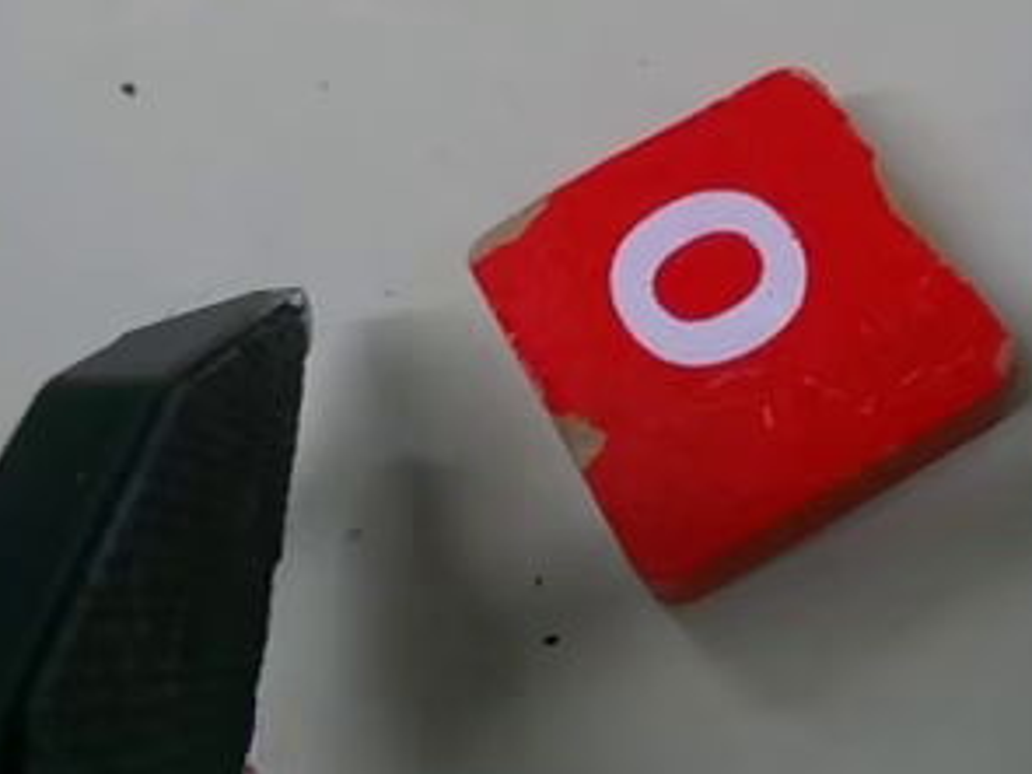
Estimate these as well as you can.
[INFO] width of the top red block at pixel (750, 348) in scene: 3.2 cm.
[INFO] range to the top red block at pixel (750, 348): 10.7 cm.
